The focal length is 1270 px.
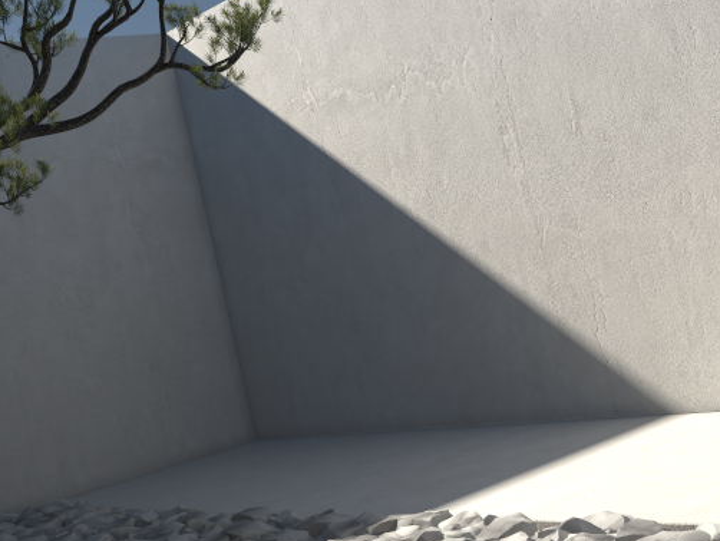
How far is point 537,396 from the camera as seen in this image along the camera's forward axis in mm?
6468

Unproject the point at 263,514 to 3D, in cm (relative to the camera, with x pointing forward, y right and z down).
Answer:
(537, -41, 104)

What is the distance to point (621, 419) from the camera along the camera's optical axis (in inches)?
237

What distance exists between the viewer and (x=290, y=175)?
7655 mm

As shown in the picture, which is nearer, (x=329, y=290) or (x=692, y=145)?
(x=692, y=145)

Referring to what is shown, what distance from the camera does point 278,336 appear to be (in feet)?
26.3

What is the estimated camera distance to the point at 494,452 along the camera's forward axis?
5.85 meters

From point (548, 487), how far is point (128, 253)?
12.9 ft

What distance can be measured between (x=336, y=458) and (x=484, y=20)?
2.39 metres

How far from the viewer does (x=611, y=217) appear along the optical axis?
594 centimetres

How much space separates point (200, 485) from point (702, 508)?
3446 mm

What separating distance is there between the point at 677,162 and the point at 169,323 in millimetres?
3684

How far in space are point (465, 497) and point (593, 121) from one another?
1968mm

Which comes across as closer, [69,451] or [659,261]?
[659,261]

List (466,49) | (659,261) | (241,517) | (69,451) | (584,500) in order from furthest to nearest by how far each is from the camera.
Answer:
(69,451)
(466,49)
(659,261)
(241,517)
(584,500)

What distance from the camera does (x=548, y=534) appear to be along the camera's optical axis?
4.06 metres

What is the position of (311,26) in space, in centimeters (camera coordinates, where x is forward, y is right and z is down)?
(729, -28, -140)

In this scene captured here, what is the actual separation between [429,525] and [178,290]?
4008 mm

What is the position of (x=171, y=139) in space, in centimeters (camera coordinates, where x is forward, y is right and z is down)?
(829, -124, -85)

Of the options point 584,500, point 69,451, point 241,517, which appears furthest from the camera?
point 69,451

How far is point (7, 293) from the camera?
7413mm

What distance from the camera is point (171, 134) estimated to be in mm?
8299
